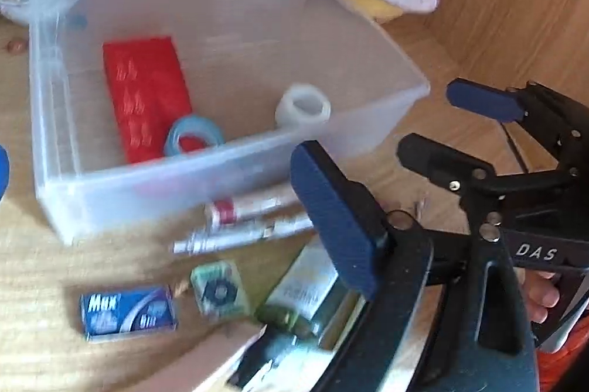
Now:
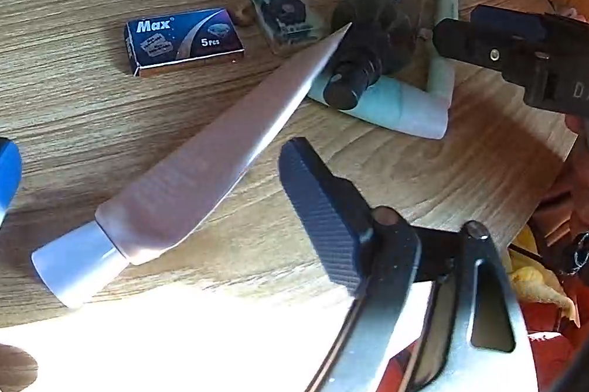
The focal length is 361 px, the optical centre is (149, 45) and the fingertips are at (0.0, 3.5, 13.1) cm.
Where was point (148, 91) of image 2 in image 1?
[96, 350]
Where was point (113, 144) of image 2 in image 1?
[68, 384]
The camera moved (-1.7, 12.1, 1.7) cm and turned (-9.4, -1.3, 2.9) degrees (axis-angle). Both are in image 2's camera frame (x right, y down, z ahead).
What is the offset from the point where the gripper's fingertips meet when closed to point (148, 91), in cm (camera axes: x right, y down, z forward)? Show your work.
In image 1: (96, 350)
Lens distortion: too large to triangulate
Estimated depth ≈ 14.8 cm
Right of the camera = (x - centre x) · depth / focal length = (148 - 149) · 14.8 / 361 = 0.0 cm
Down from the camera = (y - centre y) · depth / focal length = (91 - 45) · 14.8 / 361 = 1.9 cm
Offset = (right, down, depth) - fingertips = (0.0, 1.9, 14.8) - (0.0, 3.5, 13.1) = (0.0, -1.6, 1.7) cm
If I closed now, would that point be between the fingertips? no
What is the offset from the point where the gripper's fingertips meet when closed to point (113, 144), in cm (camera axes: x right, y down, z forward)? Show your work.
In image 1: (68, 384)
Lens distortion: too large to triangulate
Estimated depth ≈ 13.3 cm
Right of the camera ≈ -1.4 cm
Down from the camera ≈ 3.8 cm
Offset = (right, down, depth) - fingertips = (-1.4, 3.8, 13.3) - (0.0, 3.5, 13.1) = (-1.4, 0.3, 0.2) cm
If I closed now, would that point be between the fingertips? yes
